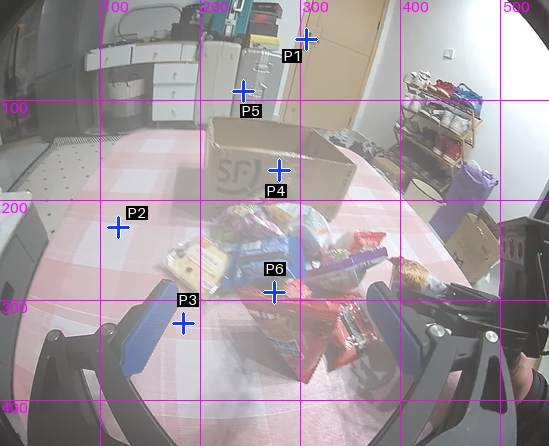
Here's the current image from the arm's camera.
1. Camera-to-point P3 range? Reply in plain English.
Somewhere near 0.232 m.
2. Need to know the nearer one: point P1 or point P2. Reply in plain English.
The closer one is point P2.
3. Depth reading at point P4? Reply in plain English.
It's roughly 0.326 m from the lens.
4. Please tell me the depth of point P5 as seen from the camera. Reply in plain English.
I'd estimate 1.779 m.
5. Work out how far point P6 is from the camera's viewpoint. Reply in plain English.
0.247 m, roughly.
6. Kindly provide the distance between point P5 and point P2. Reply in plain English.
Around 1.903 m, point to point.
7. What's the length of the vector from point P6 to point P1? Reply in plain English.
3.045 m or so.
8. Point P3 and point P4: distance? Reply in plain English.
Around 0.244 m.
